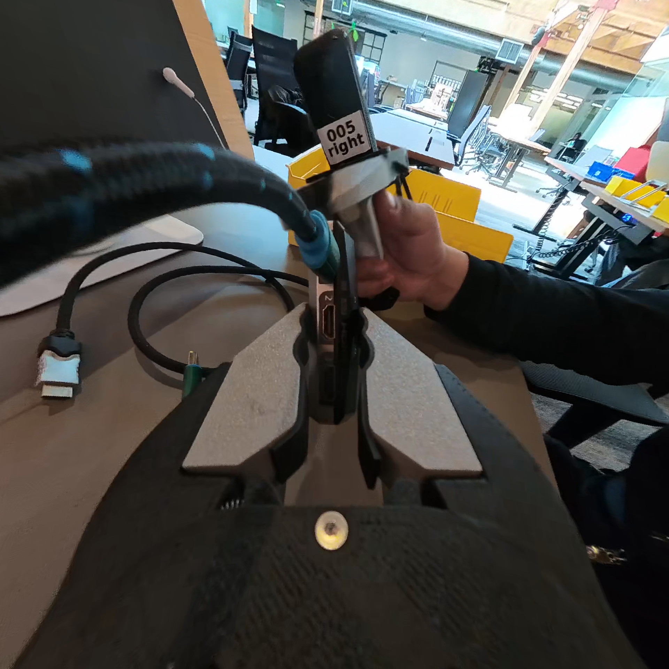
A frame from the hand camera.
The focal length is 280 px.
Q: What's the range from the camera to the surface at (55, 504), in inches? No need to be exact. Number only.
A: 6
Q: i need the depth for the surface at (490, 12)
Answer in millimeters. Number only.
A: 4825
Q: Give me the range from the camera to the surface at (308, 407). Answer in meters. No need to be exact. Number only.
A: 0.13
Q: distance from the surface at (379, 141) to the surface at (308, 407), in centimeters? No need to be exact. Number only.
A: 174
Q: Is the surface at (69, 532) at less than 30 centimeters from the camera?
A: yes
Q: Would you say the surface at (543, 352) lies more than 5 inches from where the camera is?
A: yes
